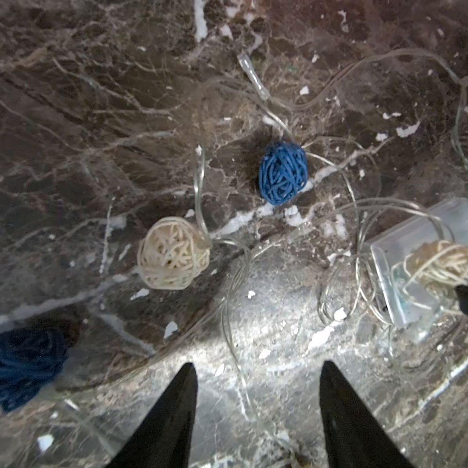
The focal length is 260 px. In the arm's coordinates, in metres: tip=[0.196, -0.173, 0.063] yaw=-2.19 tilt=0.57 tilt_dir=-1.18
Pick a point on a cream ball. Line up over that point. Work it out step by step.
Cream ball: pixel (172, 252)
Spot straight below the gripper: (227, 326)
Error right in the image ≈ -0.028 m
Error up in the image ≈ 0.040 m
Image right, in the arm's axes = (cos(yaw), sin(yaw)) = (cos(-2.19), sin(-2.19)) = (-0.580, -0.814)
Image up, in the arm's axes = (-sin(yaw), cos(yaw)) = (0.814, -0.580)
Move = error right × image right + error up × image up = -0.028 × (-0.580, -0.814) + 0.040 × (0.814, -0.580) = (0.049, 0.000) m
Target = tip + move = (0.196, -0.173) + (0.049, 0.000) = (0.245, -0.173) m
Distance to move = √(0.049² + 0.000²) = 0.049 m
Lined up before moving (within 0.02 m)? 0.049 ≥ 0.02, so no
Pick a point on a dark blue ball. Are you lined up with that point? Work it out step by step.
Dark blue ball: pixel (12, 367)
Spot straight below the gripper: (227, 326)
Error right in the image ≈ -0.084 m
Error up in the image ≈ 0.003 m
Image right, in the arm's axes = (cos(yaw), sin(yaw)) = (cos(-2.19), sin(-2.19)) = (-0.580, -0.814)
Image up, in the arm's axes = (-sin(yaw), cos(yaw)) = (0.814, -0.580)
Move = error right × image right + error up × image up = -0.084 × (-0.580, -0.814) + 0.003 × (0.814, -0.580) = (0.051, 0.067) m
Target = tip + move = (0.196, -0.173) + (0.051, 0.067) = (0.247, -0.106) m
Distance to move = √(0.051² + 0.067²) = 0.084 m
Lined up (within 0.02 m)? 0.084 ≥ 0.02, so no
